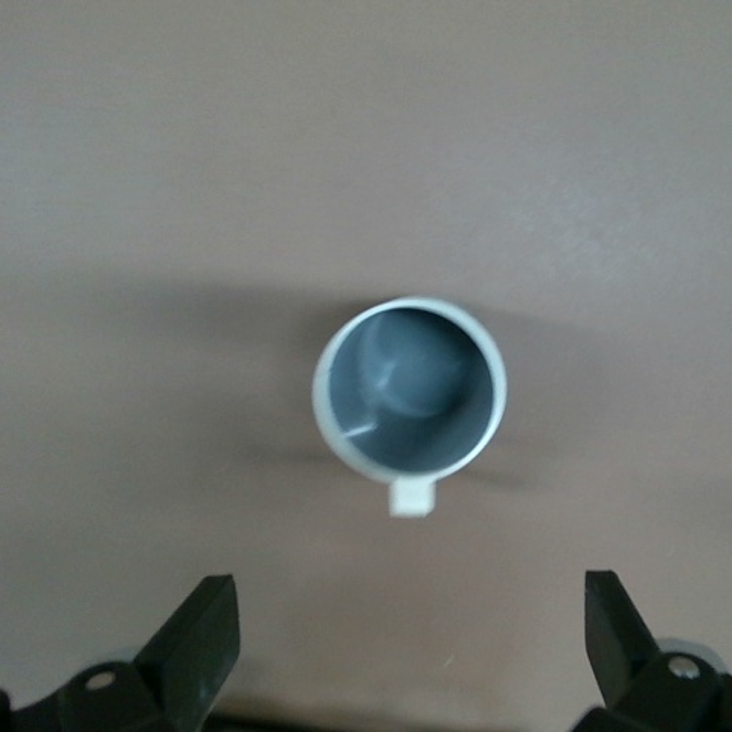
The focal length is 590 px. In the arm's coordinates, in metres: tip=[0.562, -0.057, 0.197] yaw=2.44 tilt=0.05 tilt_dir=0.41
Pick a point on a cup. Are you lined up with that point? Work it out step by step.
Cup: pixel (410, 382)
Going straight down, the gripper lands at: (435, 421)
Gap right in the picture ≈ -0.014 m
Gap up in the picture ≈ 0.022 m
Picture right, in the arm's axes = (cos(yaw), sin(yaw)) = (cos(2.44), sin(2.44)) = (-0.764, 0.645)
Picture up, in the arm's axes = (-sin(yaw), cos(yaw)) = (-0.645, -0.764)
Move = gap right × picture right + gap up × picture up = -0.014 × (-0.764, 0.645) + 0.022 × (-0.645, -0.764) = (-0.003, -0.026) m
Goal = tip + move = (0.562, -0.057) + (-0.003, -0.026) = (0.559, -0.083) m
Distance to move = √((-0.003)² + (-0.026)²) = 0.026 m
Lined up (within 0.02 m)? 0.026 ≥ 0.02, so no
